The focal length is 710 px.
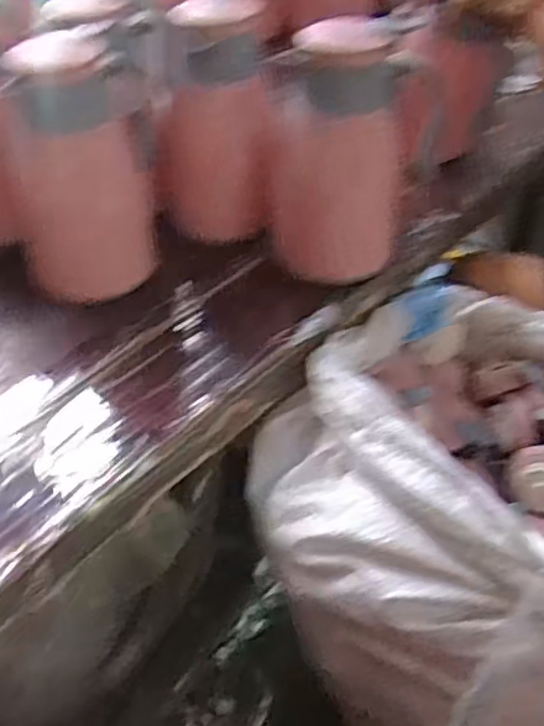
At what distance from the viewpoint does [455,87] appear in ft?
3.045

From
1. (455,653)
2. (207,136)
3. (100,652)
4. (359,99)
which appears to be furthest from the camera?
(100,652)

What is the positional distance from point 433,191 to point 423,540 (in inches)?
19.82

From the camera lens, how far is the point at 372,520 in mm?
611

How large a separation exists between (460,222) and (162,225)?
398mm

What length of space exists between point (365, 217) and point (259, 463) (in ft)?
0.951

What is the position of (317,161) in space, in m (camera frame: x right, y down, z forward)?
(0.047, -0.211, 0.741)

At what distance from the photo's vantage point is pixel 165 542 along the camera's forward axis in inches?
44.65

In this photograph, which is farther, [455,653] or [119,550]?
[119,550]

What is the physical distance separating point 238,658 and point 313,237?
0.697 m

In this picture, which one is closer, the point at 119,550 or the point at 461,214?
the point at 461,214

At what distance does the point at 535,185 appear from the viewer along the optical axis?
117.9 cm

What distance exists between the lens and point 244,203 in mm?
822

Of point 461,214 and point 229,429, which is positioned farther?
point 461,214

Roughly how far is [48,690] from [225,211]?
701mm

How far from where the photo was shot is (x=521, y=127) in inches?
42.97

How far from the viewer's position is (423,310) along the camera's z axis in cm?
84.6

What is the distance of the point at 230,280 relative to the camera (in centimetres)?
85.0

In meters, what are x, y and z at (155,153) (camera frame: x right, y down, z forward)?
(-0.141, -0.252, 0.846)

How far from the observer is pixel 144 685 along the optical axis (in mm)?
1052

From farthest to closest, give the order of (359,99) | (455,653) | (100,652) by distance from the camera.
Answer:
(100,652) > (359,99) > (455,653)

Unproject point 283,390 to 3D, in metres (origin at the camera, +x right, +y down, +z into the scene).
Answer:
(0.012, 0.029, 0.735)

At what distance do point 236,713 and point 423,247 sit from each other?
74.8 centimetres
